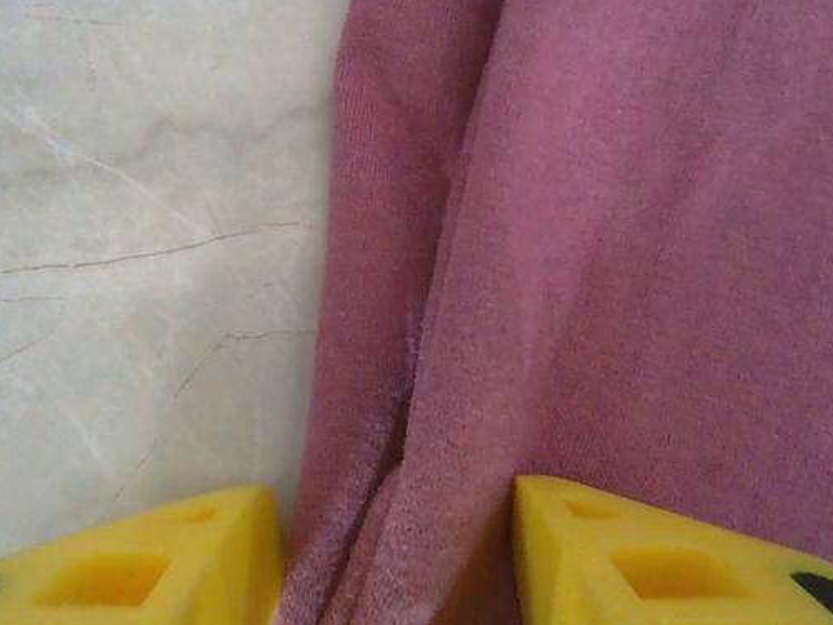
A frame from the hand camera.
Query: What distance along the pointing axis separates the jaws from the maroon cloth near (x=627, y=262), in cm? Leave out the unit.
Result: 2.3
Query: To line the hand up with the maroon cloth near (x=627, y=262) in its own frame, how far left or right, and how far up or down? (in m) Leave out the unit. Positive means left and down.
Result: -0.037, -0.028
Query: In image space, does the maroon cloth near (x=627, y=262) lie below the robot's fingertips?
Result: no
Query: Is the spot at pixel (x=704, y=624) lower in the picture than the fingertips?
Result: yes
